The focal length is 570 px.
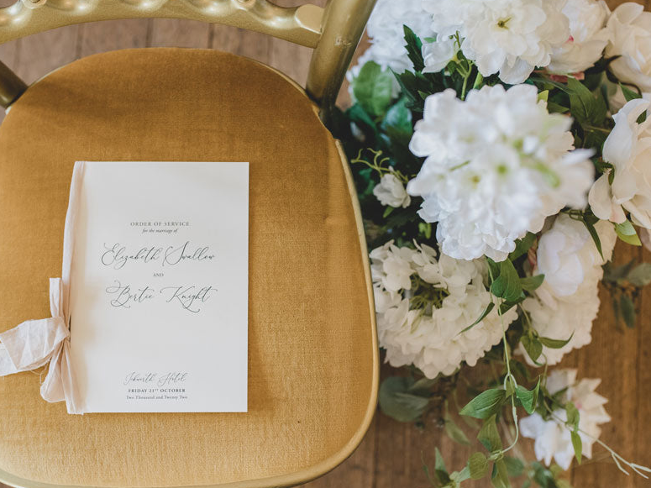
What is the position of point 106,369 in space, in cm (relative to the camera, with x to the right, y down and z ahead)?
(-23, 13, 59)

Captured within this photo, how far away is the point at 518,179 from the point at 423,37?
0.40 metres

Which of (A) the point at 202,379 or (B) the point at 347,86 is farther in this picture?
(B) the point at 347,86

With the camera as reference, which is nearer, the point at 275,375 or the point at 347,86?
the point at 275,375

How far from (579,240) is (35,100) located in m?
0.62

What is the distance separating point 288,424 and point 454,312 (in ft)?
0.75

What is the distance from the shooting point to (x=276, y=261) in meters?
0.61

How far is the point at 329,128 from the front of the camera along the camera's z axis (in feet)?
2.20

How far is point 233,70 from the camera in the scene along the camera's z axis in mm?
658

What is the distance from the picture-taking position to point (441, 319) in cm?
68

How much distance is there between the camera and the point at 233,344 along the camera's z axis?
0.60 meters

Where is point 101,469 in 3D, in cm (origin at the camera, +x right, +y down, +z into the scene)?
(-23, 23, 58)

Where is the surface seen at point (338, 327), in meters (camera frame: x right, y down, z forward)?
(0.01, 0.09, 0.61)

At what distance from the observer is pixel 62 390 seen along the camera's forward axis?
578mm

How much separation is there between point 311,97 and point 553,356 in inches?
20.6

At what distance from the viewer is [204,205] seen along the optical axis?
2.01 ft

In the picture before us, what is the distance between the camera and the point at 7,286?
23.7 inches

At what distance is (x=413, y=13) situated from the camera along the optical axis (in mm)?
702

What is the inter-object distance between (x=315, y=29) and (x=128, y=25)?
677 mm

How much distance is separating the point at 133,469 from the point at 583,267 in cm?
51
